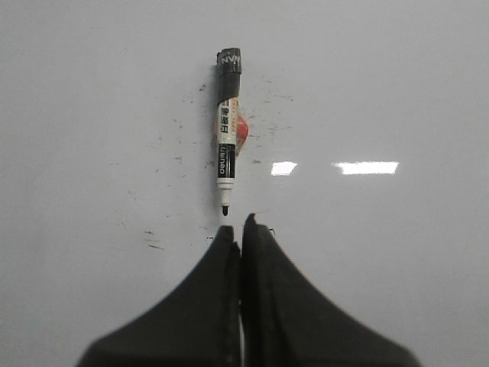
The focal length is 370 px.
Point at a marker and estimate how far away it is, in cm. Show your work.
Location: (230, 56)
Edge pixels: (229, 48), (229, 204)
Span in the image = 204 - 48 = 156 px
True span ≈ 12.8 cm
Distance from the camera = focal length * true span / span in the image = 370 * 12.8 / 156 = 30.4 cm
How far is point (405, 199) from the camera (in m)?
0.333
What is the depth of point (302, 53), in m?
0.339
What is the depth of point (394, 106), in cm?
34.0
